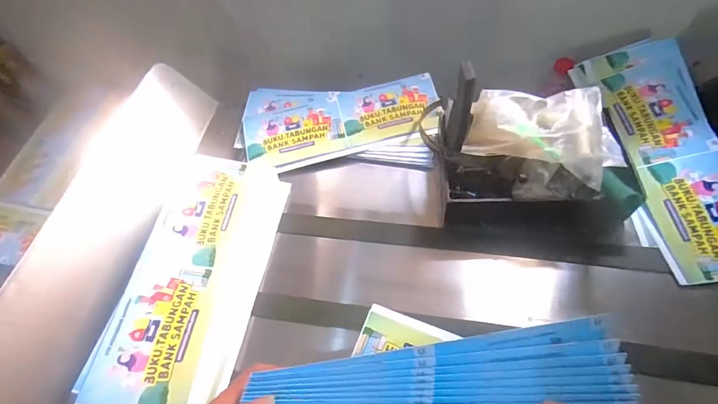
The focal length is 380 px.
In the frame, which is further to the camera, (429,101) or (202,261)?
(429,101)

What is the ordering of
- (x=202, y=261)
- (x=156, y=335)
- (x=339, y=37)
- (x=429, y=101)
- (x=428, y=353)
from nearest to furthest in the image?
(x=428, y=353)
(x=156, y=335)
(x=202, y=261)
(x=429, y=101)
(x=339, y=37)

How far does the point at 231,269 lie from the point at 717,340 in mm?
541

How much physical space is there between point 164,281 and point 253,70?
541mm

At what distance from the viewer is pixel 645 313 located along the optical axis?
17.24 inches

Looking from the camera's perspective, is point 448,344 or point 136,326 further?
point 136,326

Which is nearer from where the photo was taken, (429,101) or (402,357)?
(402,357)

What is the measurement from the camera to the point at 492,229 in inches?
19.59

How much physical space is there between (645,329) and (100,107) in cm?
110.6

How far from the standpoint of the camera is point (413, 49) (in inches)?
30.52

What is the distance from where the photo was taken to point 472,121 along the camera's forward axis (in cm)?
52.6

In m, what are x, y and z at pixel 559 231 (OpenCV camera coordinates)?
(0.250, 0.037, 0.480)

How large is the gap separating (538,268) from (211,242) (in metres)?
0.41

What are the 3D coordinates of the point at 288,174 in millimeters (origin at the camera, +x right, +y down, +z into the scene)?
(-103, -40, 562)

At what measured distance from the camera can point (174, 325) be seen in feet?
1.38

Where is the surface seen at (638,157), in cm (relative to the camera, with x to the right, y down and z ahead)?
(36.8, -5.8, 50.8)

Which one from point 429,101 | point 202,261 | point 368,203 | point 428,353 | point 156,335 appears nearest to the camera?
point 428,353

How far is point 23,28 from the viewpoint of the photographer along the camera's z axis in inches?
33.17

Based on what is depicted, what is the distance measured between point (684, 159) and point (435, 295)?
1.174 feet

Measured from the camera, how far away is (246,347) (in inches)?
19.33

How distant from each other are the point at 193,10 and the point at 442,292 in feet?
2.40

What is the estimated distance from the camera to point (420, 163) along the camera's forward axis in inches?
21.96

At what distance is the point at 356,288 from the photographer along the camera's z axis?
1.637 ft
